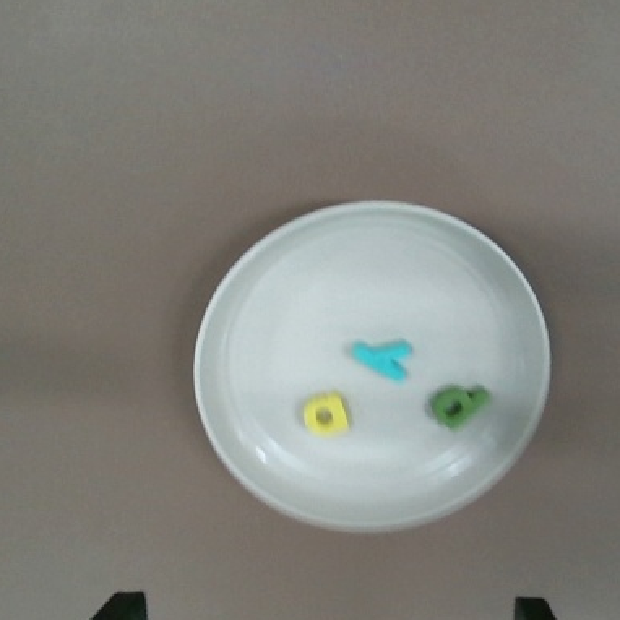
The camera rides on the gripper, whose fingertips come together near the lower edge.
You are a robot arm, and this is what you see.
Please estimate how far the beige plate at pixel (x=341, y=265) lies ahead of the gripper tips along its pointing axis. About 19.3 centimeters
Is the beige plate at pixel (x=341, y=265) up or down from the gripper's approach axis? Up
